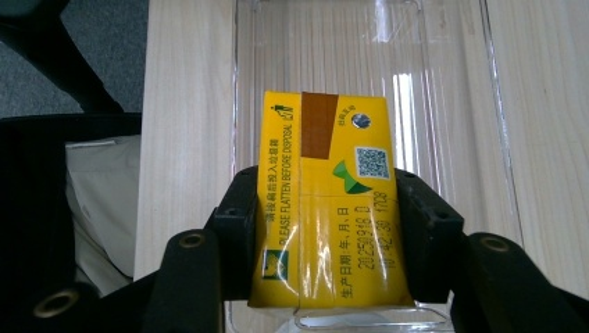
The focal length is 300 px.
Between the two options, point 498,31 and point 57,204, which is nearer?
point 498,31

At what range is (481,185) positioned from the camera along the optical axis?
24.3 centimetres

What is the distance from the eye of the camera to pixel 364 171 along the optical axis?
0.077 metres

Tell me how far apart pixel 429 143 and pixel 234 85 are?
0.170 meters

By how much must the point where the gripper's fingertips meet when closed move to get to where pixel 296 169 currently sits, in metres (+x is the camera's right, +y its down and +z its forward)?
(-0.008, -0.006, -0.036)

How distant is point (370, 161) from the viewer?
3.10 inches

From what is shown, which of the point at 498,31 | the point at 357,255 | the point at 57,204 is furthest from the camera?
the point at 57,204

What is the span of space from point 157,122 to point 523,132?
11.98 inches

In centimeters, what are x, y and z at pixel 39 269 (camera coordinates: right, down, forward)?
(-23.6, 9.6, 27.8)

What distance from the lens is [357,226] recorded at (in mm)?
71

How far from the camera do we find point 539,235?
236 millimetres

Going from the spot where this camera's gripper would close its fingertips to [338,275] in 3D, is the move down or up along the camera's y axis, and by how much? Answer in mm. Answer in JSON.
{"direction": "down", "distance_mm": 17}

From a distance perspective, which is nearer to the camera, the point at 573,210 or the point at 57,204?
the point at 573,210

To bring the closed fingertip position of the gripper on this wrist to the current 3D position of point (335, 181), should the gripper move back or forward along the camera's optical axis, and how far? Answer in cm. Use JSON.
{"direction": "back", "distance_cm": 3.7}

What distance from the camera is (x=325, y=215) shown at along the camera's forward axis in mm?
72

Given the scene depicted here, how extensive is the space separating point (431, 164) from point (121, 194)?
12.12 inches

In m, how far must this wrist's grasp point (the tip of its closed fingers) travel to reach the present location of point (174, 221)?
0.159

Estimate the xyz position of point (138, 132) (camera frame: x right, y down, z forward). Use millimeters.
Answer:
(-219, -48, 422)

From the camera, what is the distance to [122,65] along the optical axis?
36.78 inches

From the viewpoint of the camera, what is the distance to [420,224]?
2.58 inches

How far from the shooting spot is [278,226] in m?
0.071

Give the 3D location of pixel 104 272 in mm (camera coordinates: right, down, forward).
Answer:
(-200, 113, 317)

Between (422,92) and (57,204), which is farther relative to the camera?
(57,204)

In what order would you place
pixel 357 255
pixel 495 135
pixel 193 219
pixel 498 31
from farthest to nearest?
pixel 498 31, pixel 495 135, pixel 193 219, pixel 357 255

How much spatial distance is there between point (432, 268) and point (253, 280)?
0.039 meters

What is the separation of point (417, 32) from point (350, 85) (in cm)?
8.2

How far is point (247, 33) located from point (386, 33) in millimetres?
123
